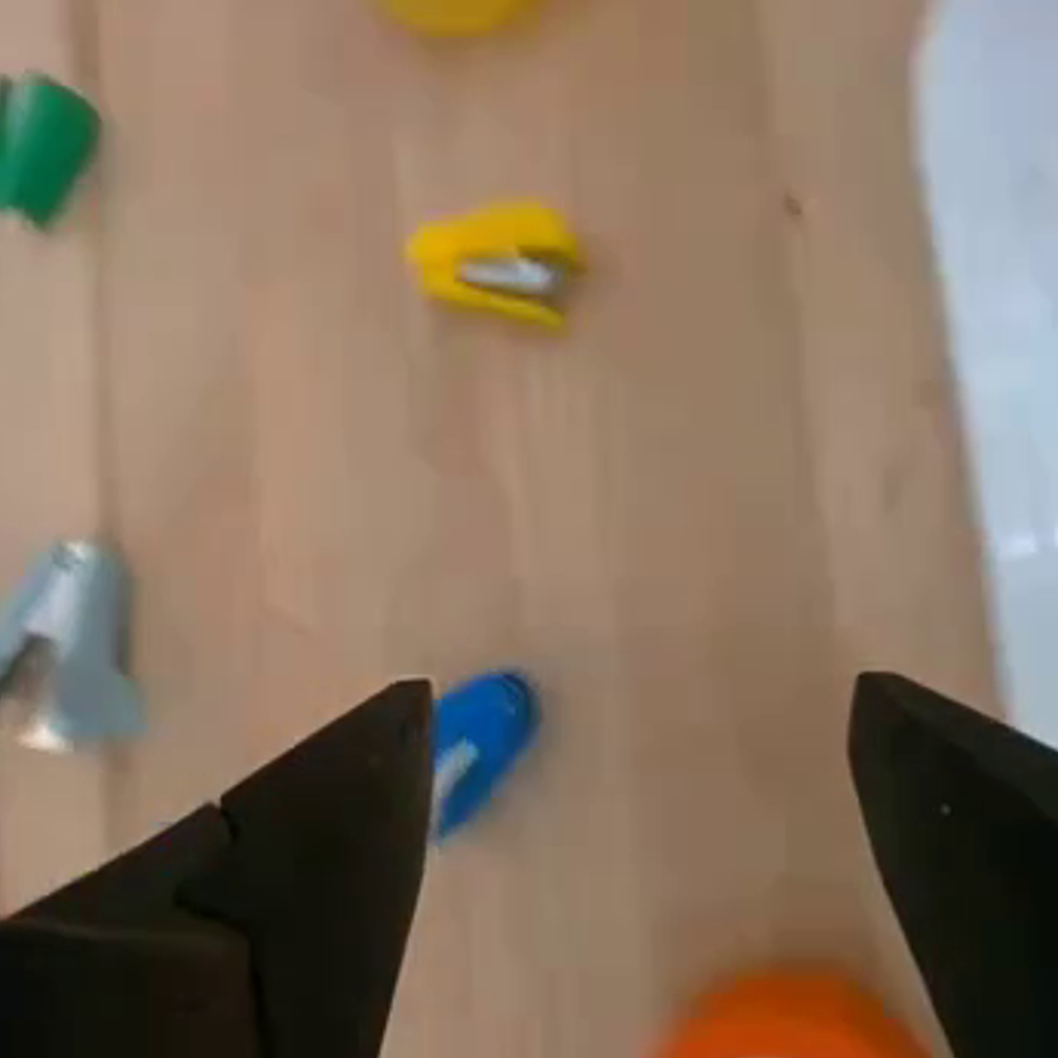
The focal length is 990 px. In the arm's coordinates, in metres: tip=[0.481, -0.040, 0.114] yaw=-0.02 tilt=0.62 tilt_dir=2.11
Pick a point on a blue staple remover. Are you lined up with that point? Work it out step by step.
Blue staple remover: at (470, 740)
Going straight down, the gripper lands at: (777, 708)
Error right in the image: about -0.063 m
Error up in the image: about -0.006 m
Image right, in the arm's axes = (cos(yaw), sin(yaw)) = (cos(-0.02), sin(-0.02)) = (1.000, -0.020)
Image up, in the arm's axes = (-sin(yaw), cos(yaw)) = (0.020, 1.000)
Move = error right * image right + error up * image up = -0.063 * (1.000, -0.020) + (-0.006) * (0.020, 1.000) = (-0.063, -0.005) m
Target = tip + move = (0.481, -0.040) + (-0.063, -0.005) = (0.418, -0.045) m
Distance to move = sqrt((-0.063)^2 + (-0.005)^2) = 0.063 m
Lined up (within 0.02 m)? 0.063 >= 0.02, so no
